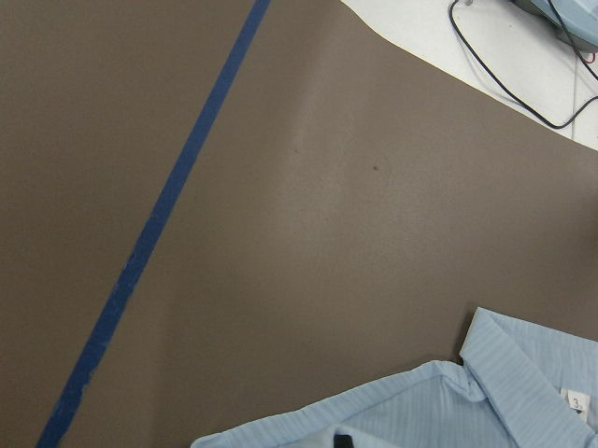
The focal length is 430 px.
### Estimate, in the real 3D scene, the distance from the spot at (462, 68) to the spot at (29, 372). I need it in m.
My estimate is 0.528 m.

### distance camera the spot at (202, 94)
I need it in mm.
I'd estimate 285 mm.

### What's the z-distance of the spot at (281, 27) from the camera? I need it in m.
About 0.322 m.

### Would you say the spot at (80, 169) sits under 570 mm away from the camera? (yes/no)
Yes.

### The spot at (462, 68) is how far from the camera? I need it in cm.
Its depth is about 52.8 cm.

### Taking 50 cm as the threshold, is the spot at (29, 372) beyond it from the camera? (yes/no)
No.

